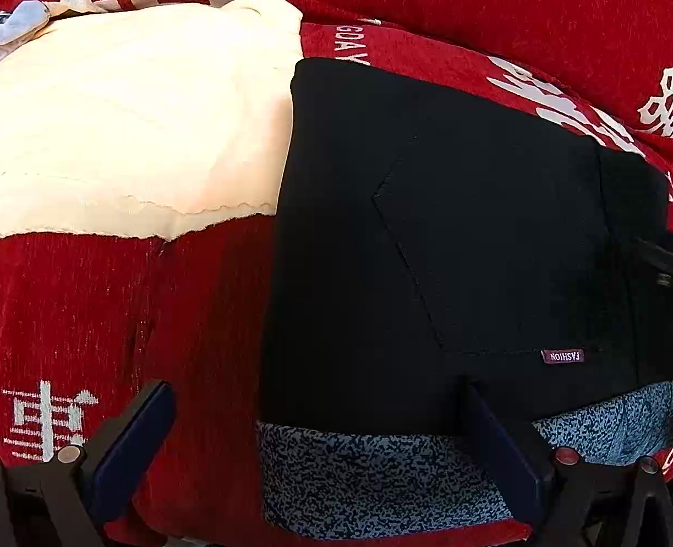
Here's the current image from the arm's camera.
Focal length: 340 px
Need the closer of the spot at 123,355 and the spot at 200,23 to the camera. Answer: spot at 123,355
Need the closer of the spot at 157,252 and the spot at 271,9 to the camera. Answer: spot at 157,252
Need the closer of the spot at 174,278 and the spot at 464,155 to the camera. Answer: spot at 464,155
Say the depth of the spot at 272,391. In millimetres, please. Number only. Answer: 98
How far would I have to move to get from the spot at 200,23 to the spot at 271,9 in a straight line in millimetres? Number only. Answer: 81
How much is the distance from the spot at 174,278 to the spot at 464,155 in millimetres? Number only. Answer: 153
